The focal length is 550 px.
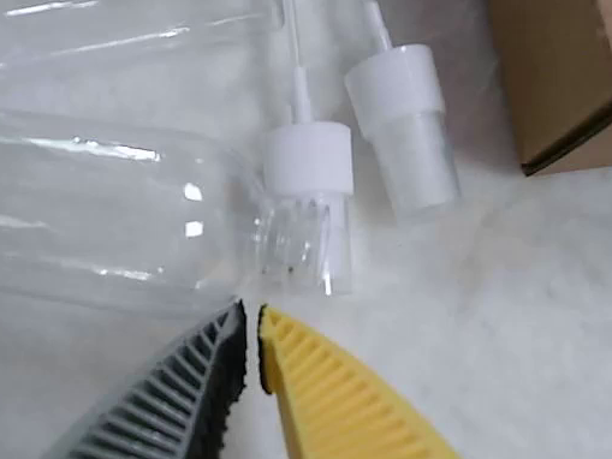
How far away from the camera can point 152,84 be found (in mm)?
175

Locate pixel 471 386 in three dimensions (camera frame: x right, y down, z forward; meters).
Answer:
(0.047, 0.045, 0.162)

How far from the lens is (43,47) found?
0.173 meters

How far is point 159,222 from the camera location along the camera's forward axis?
16.9 cm

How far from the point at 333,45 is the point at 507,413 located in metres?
0.122

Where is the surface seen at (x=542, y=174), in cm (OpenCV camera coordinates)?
(6.9, -1.6, 16.5)

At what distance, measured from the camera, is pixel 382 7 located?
6.90 inches

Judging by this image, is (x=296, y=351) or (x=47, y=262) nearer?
(x=296, y=351)

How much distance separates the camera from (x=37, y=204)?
0.549ft

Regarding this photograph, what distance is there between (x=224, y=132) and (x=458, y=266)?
0.273 feet

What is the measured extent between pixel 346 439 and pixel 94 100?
13.5cm

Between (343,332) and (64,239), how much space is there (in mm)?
91

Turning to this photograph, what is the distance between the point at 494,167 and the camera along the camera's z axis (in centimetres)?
17.1

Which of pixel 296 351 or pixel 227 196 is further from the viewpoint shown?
pixel 227 196

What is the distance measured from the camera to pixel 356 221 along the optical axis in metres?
0.167

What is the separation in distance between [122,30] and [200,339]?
11.0 cm

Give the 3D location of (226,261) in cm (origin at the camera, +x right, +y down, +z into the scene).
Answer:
(-2.5, 1.0, 17.0)

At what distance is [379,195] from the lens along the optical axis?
167 mm

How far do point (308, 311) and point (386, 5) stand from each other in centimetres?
10.0

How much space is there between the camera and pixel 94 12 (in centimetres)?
17.3
